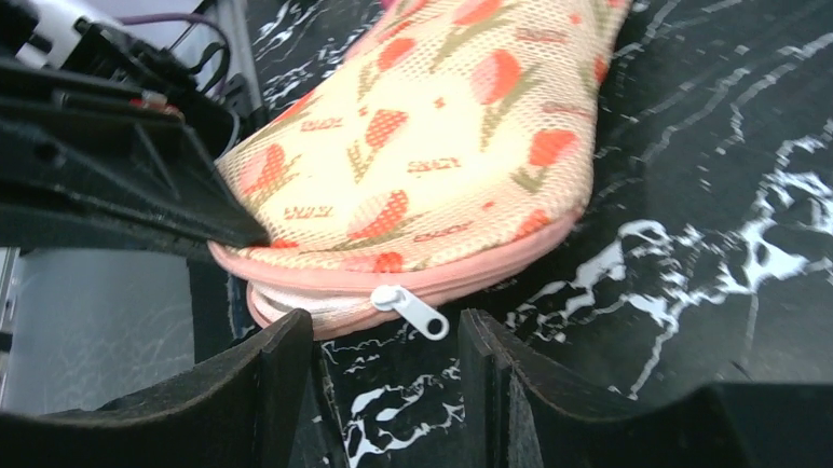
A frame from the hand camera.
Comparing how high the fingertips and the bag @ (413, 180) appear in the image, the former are lower.
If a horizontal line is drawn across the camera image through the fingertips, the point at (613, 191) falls above it.
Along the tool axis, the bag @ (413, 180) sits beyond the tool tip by 6.4 centimeters.
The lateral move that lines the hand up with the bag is 1.1 centimeters right.
